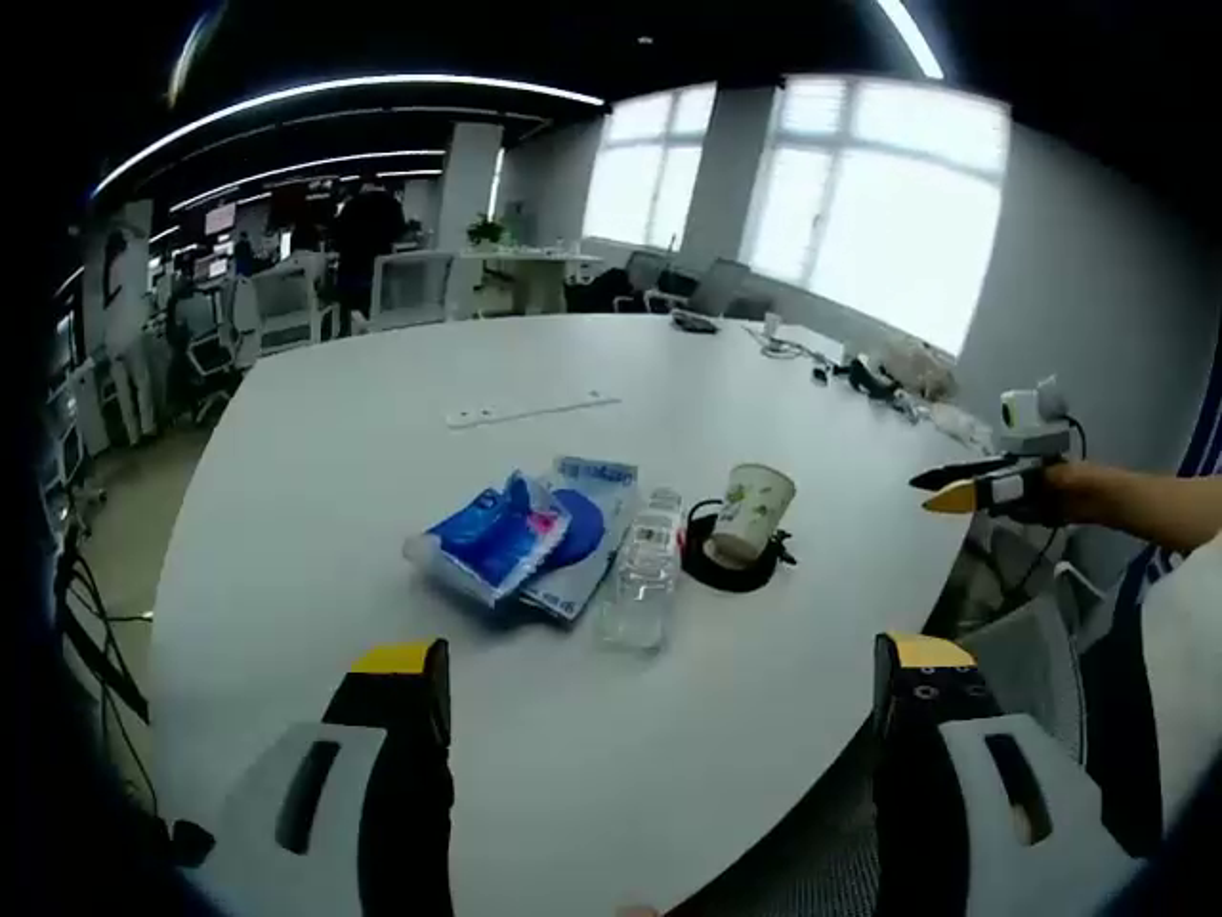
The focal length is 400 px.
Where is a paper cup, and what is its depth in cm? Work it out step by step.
Location: (760, 491)
Edge pixels: (723, 555), (771, 468)
Size in the image = √((771 − 723)² + (555 − 468)²) = 99 px
Actual size ≈ 9.8 cm
Depth = focal length × actual size ÷ size in the image = 400 × 9.8 ÷ 99 = 39.6 cm
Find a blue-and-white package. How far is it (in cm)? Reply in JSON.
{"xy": [493, 543], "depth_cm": 30.8}
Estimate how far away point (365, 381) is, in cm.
59.1
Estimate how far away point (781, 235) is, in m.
2.383
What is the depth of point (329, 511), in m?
0.334
